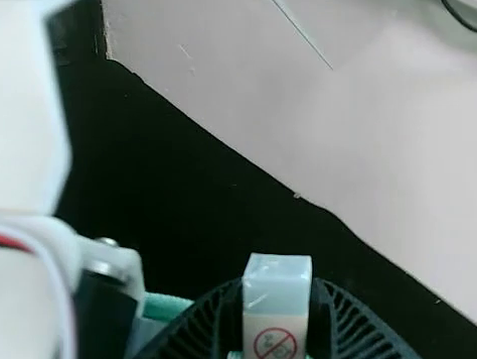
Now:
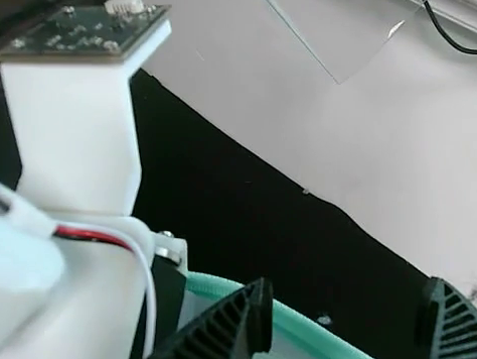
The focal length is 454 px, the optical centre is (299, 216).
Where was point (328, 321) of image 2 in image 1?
hidden
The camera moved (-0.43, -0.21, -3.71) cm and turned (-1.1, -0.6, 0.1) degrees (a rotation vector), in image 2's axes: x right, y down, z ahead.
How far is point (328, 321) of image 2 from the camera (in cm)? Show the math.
Match in image 1: hidden, so can't triangulate
Depth by eye: about 44.9 cm
